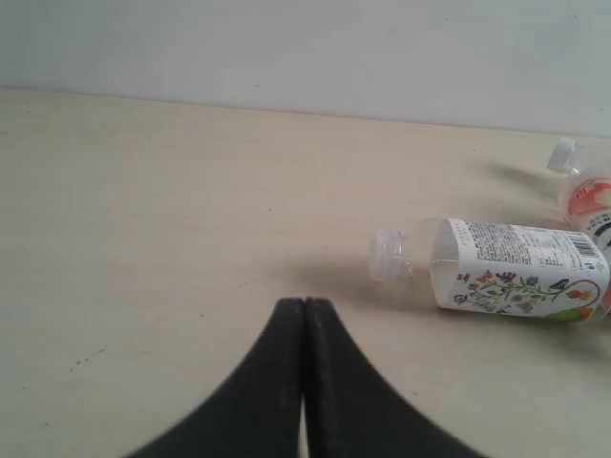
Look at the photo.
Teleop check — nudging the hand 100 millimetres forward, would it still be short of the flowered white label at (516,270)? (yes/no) Yes
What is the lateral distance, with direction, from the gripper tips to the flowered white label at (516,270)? 150 millimetres right
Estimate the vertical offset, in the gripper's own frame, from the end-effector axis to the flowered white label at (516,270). 89 millimetres down
